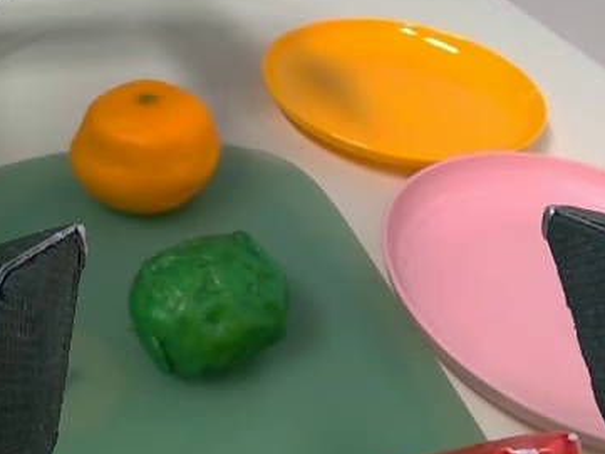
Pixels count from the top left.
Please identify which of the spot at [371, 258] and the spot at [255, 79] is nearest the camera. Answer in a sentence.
Between the spot at [371, 258] and the spot at [255, 79], the one closer to the camera is the spot at [371, 258].

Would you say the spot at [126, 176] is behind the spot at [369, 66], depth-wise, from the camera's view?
no

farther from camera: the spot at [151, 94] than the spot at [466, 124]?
no

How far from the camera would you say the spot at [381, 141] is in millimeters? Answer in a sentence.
The spot at [381, 141] appears at a camera distance of 426 mm.

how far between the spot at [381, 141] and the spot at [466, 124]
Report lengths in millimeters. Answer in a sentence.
A string stretched from the spot at [381, 141] to the spot at [466, 124] would measure 76 mm.

